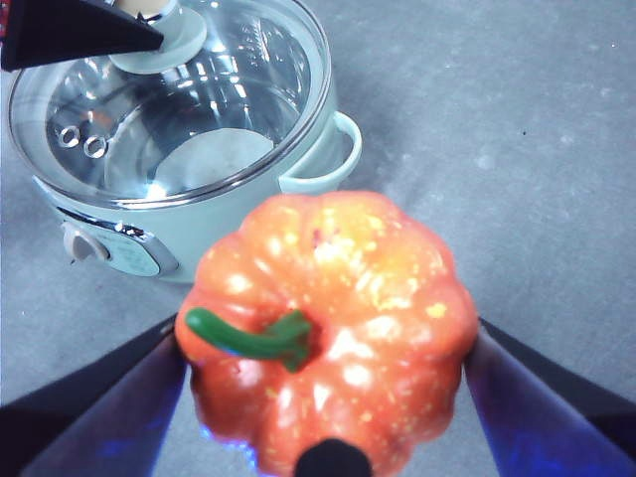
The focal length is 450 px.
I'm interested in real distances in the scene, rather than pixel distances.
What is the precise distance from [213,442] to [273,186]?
0.652 feet

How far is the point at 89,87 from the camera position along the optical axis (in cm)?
40.1

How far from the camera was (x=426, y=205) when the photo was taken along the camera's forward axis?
430 millimetres

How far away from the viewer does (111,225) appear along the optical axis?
0.989 ft

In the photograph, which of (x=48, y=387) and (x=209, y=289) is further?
(x=209, y=289)

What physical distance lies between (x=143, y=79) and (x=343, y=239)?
0.398 metres

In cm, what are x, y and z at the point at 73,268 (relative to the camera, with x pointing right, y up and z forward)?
(-23.6, -3.0, 42.1)

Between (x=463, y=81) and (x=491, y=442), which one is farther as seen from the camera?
(x=463, y=81)

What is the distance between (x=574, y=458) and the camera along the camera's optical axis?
8.6 cm

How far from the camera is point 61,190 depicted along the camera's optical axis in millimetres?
297

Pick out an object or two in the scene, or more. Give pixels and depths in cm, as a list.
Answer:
- green stem [254,338]: 9.2 cm

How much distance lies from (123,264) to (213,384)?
0.881ft

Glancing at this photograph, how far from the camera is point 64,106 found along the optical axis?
1.241ft

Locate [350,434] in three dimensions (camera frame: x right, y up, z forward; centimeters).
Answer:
(0.5, -4.0, 9.1)

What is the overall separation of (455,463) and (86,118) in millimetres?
415

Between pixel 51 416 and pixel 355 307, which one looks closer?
pixel 51 416

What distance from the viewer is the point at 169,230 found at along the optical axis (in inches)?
11.95

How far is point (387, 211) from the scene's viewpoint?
11.5cm
